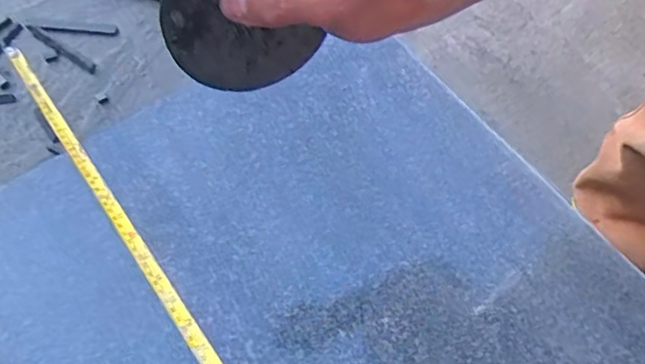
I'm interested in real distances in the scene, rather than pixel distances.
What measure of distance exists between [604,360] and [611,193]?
0.691ft

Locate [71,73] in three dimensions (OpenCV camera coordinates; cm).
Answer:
(-45.1, -19.5, 102.2)

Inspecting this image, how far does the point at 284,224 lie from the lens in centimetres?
63.6

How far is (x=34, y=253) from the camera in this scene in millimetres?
610

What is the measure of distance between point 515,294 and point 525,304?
0.01m

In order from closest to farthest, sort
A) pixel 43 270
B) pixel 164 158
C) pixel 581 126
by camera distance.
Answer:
pixel 43 270
pixel 164 158
pixel 581 126

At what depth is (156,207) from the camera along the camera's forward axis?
2.093 ft

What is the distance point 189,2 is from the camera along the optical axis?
27.5 cm

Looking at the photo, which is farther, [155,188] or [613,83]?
[613,83]

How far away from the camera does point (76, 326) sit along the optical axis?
57.5 centimetres

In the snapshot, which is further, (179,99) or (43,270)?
(179,99)

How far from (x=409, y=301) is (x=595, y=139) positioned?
57.1 cm

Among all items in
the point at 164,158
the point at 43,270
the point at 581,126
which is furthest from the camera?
the point at 581,126

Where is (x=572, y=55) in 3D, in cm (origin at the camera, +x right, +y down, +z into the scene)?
(47.1, -23.8, 107.5)

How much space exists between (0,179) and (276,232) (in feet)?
1.87

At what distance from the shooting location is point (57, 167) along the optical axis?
0.65 meters

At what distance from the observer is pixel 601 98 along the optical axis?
1.04 m

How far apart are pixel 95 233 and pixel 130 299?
8.8 centimetres

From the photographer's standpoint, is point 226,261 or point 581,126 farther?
point 581,126

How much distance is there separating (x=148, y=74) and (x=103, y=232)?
500 mm

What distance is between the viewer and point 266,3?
0.27m

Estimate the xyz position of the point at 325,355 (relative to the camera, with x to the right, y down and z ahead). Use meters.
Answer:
(0.003, 0.174, 0.569)

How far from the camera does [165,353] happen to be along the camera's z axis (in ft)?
1.85
